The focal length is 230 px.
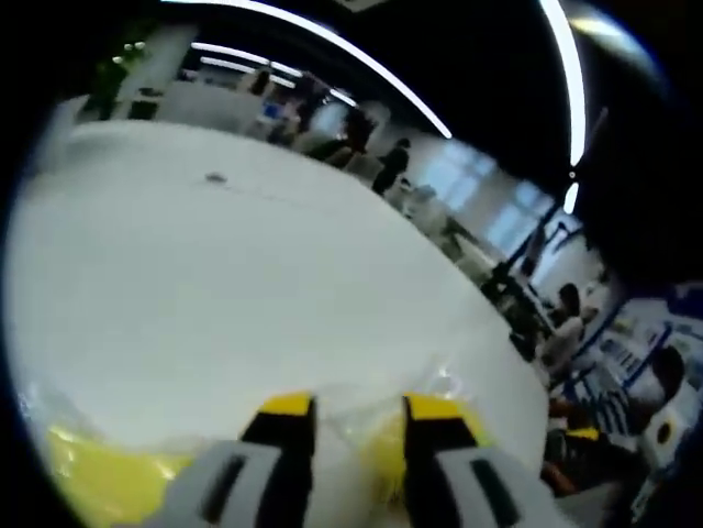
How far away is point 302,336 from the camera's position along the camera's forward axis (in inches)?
6.66

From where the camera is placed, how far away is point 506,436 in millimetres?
194

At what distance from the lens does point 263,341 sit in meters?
0.145

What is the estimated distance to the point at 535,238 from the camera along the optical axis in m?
0.617

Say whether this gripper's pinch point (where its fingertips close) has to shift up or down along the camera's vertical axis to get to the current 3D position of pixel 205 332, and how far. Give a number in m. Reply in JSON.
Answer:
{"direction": "up", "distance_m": 0.021}

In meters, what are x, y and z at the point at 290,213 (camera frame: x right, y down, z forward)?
(-0.107, -0.109, 0.324)

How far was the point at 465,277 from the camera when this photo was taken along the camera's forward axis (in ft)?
2.195

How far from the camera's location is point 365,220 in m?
0.515

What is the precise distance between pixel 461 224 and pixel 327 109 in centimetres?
392.0

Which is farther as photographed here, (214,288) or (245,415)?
(214,288)

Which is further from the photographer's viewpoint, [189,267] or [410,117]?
[410,117]

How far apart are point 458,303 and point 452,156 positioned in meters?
4.851

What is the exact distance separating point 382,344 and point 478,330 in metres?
0.270

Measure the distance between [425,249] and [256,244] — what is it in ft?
1.684

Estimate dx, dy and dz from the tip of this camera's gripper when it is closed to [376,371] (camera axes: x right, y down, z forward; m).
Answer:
(0.015, 0.020, 0.058)

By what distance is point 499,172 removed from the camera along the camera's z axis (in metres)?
3.446

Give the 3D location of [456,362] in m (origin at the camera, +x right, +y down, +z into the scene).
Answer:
(0.119, 0.095, 0.261)

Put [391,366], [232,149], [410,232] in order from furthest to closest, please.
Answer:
[410,232]
[232,149]
[391,366]

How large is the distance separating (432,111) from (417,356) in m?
5.107

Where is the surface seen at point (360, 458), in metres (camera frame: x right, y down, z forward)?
(0.000, 0.106, 0.114)

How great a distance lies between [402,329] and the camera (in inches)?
9.97

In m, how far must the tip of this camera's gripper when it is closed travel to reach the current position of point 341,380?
0.039

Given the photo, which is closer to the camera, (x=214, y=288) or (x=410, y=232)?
(x=214, y=288)

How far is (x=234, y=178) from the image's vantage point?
1.039 feet

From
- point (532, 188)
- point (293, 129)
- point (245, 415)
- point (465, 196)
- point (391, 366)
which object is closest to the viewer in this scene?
point (245, 415)

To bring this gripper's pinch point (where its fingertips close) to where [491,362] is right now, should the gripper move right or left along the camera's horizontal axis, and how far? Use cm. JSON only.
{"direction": "right", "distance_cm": 21.5}

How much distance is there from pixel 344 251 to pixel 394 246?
7.21 inches
